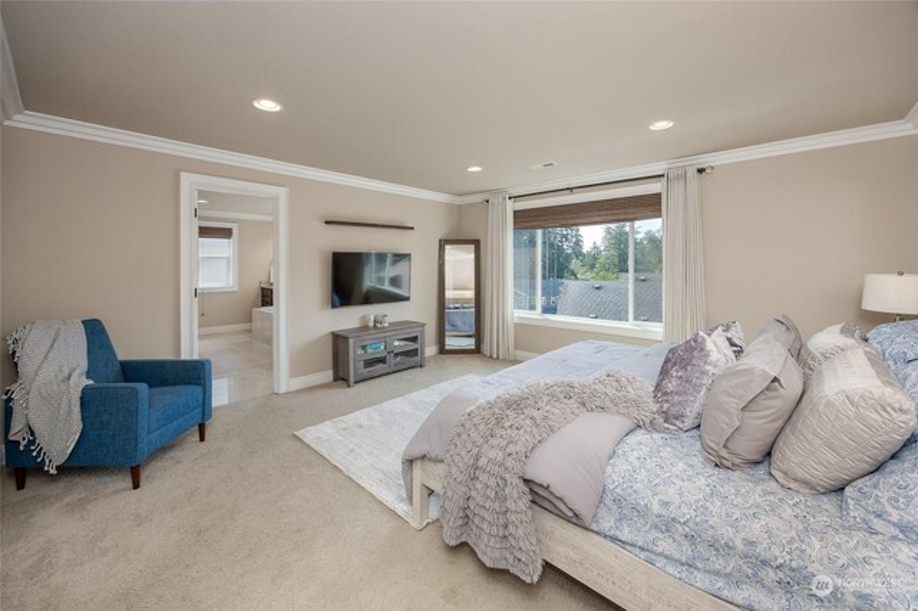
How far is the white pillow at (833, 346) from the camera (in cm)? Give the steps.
Endpoints: (799, 363), (858, 327)
Real span: about 29.9 cm
Span in the image = sqrt((858 - 799)^2 + (363 - 327)^2) = 69 px
Focal length: about 390 px
Distance = focal length * real span / span in the image = 390 * 29.9 / 69 = 169.0 cm
